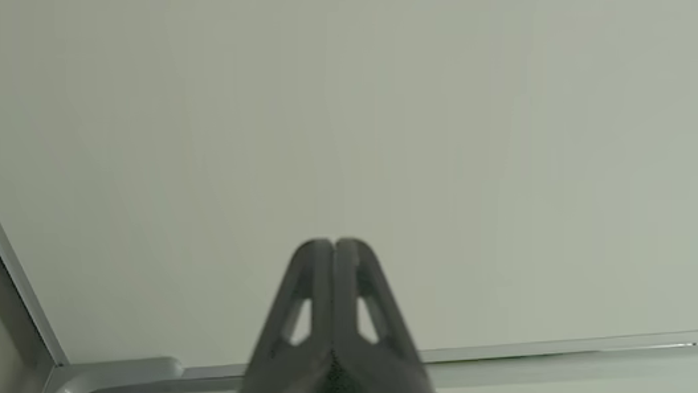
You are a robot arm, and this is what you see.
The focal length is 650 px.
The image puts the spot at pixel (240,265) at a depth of 0.815 metres.
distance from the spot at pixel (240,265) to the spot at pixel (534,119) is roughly 0.393 metres
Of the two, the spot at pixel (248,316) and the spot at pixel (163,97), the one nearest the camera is the spot at pixel (163,97).
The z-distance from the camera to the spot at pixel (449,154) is 0.734 metres.
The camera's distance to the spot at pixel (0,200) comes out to 0.769 metres.
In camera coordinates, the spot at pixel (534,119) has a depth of 0.713 metres.
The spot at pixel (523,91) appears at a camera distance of 0.697 metres.
